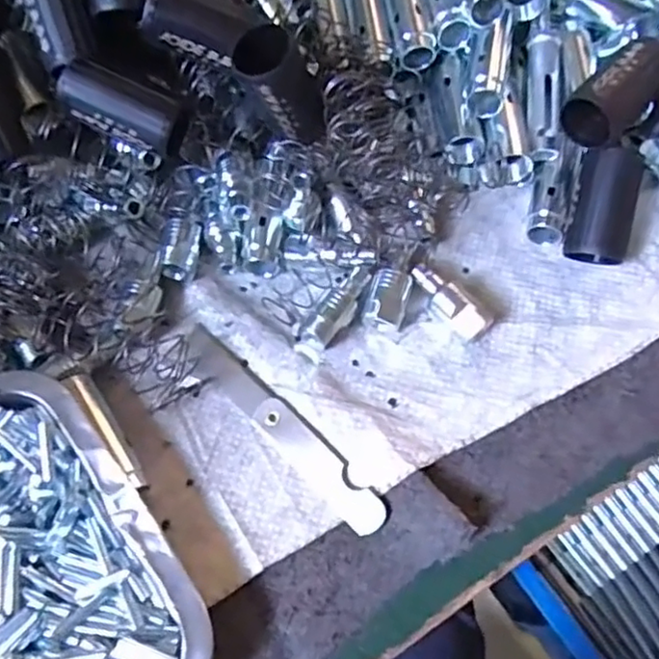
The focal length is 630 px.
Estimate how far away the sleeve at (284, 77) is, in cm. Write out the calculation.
Edge pixels: (248, 30), (317, 141)
Physical size ≈ 6.8 cm
Size in pixels = √((317 - 248)² + (141 - 30)²) = 131 px
Depth = focal length · physical size / size in pixels = 630 · 6.8 / 131 = 32.7 cm
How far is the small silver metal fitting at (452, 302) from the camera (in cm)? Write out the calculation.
Edge pixels: (414, 267), (482, 334)
Physical size ≈ 5.4 cm
Size in pixels = √((482 - 414)² + (334 - 267)²) = 95 px
Depth = focal length · physical size / size in pixels = 630 · 5.4 / 95 = 35.8 cm
